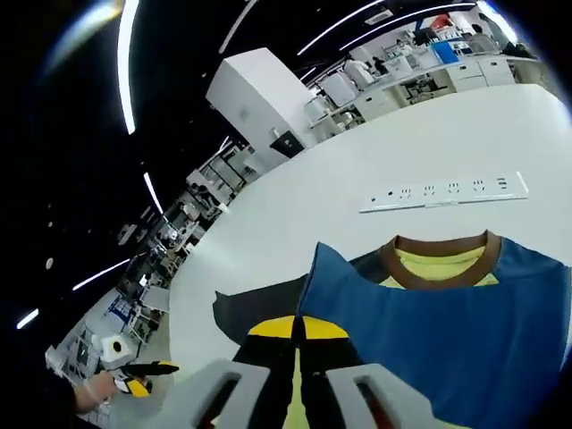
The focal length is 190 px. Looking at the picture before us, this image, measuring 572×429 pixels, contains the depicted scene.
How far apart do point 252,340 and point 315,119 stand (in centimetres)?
255.3

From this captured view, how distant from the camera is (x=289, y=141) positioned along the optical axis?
235.1cm

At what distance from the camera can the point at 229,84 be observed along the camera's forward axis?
2161mm

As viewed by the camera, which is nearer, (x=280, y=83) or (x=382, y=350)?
(x=382, y=350)

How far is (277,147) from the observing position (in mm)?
2280

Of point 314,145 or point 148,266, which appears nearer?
point 314,145

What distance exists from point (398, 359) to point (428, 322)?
4.3cm

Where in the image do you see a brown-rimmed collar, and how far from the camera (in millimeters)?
(437, 259), 156 millimeters

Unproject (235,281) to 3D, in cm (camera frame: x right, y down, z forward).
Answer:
(-15.2, 13.7, 44.9)

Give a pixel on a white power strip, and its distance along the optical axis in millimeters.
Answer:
(447, 192), 203 millimeters

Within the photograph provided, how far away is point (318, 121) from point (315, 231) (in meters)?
2.243

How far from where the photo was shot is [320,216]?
0.401 metres

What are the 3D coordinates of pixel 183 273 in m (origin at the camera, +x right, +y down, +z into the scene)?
(-0.718, 0.289, 1.039)

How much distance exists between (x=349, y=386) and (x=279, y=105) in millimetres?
2801

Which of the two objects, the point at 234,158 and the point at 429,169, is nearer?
the point at 429,169

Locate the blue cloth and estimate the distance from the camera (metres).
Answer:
[429,322], 0.121 metres

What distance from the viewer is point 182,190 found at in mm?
4903

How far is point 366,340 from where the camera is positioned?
0.142 m

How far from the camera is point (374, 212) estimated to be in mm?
292

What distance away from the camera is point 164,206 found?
4.619 m
